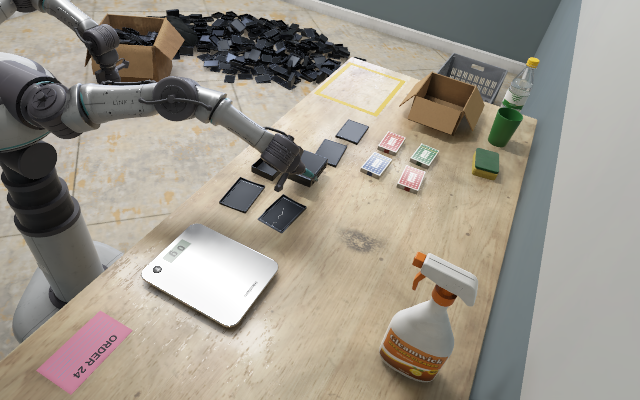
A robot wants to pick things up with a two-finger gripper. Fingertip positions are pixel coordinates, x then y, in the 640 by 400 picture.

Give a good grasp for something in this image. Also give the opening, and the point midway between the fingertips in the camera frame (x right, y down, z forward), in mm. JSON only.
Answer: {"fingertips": [[470, 160], [498, 176]], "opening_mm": 90, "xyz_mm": [459, -87, 1191]}

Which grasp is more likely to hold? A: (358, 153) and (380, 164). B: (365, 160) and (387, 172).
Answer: B

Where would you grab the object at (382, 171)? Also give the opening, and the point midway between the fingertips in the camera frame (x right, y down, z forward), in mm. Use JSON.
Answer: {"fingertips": [[363, 161], [389, 172]], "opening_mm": 78, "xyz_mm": [152, -89, 1148]}

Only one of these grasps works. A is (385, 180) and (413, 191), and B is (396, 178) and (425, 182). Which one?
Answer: B

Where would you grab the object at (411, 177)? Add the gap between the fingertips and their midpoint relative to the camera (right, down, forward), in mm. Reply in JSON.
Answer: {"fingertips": [[397, 175], [424, 186]], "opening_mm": 74, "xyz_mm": [239, -50, 1123]}

